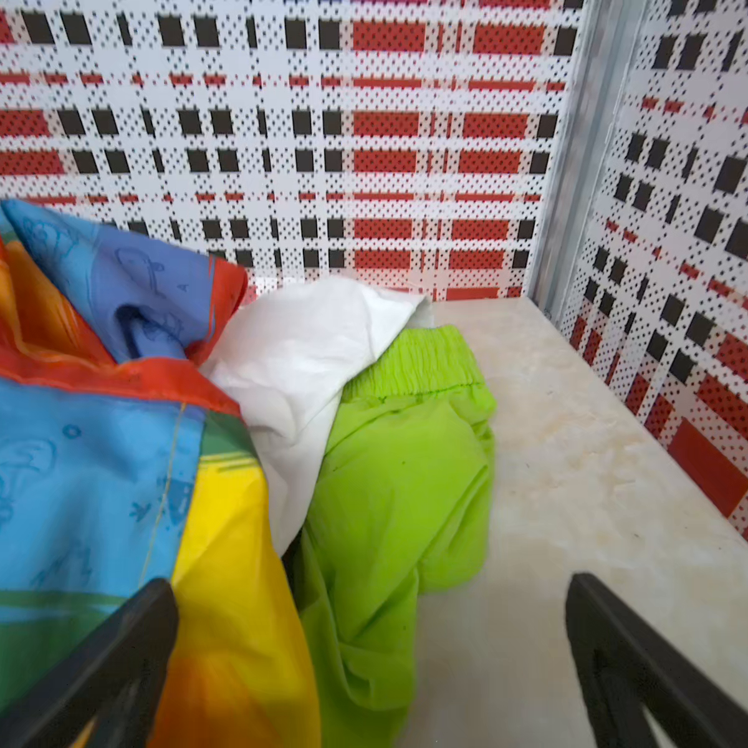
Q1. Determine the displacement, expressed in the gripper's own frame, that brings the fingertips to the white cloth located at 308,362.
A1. left: 36 mm, down: 23 mm, forward: 162 mm

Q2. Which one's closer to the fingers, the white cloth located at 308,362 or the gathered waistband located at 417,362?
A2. the white cloth

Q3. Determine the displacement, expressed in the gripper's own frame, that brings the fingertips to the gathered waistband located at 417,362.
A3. right: 32 mm, down: 36 mm, forward: 187 mm

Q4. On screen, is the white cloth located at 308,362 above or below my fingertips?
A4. above

